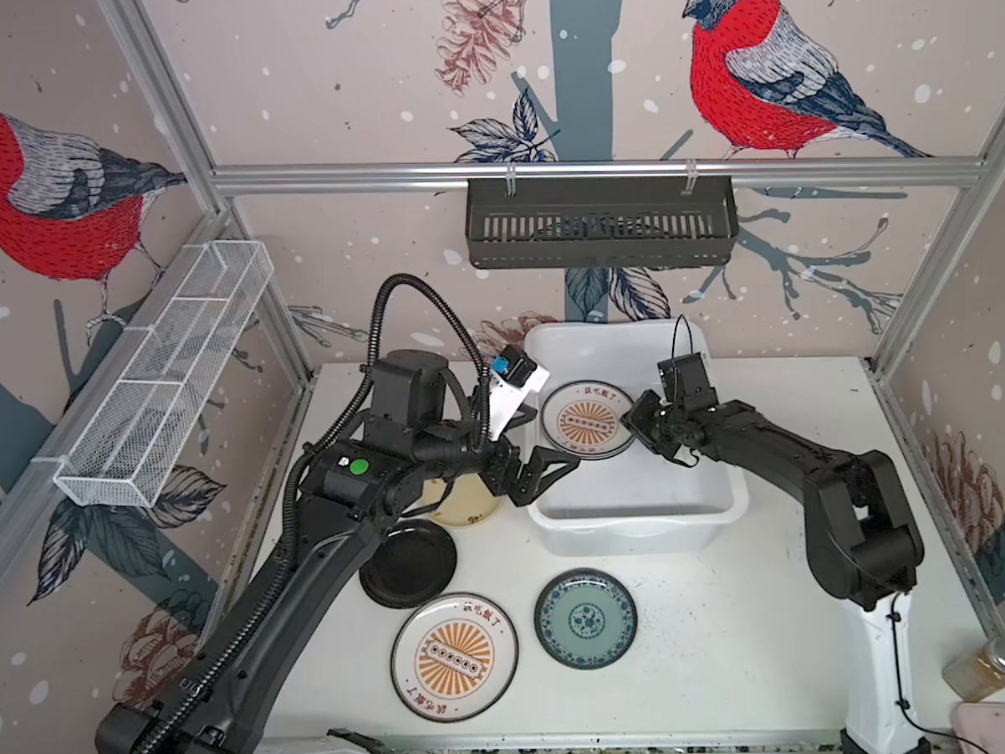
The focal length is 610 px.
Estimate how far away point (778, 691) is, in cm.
84.1
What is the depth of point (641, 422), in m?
0.94
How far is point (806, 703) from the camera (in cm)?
83.3
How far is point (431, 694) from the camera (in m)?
0.83
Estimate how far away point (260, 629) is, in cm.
42.9
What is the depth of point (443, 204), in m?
1.01
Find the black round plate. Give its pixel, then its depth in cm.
(415, 565), 93.7 cm
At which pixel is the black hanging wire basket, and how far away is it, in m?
(511, 223), 0.955 m
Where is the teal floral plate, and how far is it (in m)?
(586, 618), 0.900 m
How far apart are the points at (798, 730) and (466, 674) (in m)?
0.46
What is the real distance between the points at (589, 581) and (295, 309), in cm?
75.5
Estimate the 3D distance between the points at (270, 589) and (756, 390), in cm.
97.8
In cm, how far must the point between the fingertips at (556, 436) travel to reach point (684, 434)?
20.0
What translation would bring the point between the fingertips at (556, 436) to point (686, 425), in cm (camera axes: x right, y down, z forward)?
17.2, -1.2, 10.1
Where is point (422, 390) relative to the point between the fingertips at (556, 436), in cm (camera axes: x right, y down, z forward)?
-12.0, -4.6, -15.4
